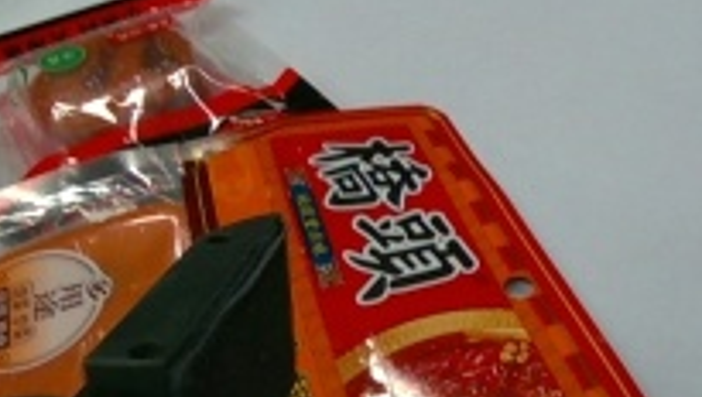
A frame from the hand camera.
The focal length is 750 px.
Tell me how far into the scene the point at (166, 385) sits, measured from the camera. In mm, please. Number only.
69
Can you tell how much farther the camera is from the point at (56, 53) than from the point at (320, 152) in mm? Number only.
58
closer one? the point at (532, 1) / the point at (142, 152)
point at (142, 152)
Give the depth of the point at (409, 258) relative to the camera. In mm, please. Number only.
199
Estimate the camera's range to the point at (333, 66). In mm, please. Number only.
296
Measure the straight-line distance from the point at (56, 53) to the point at (320, 152). In mm, please. Number only.
120
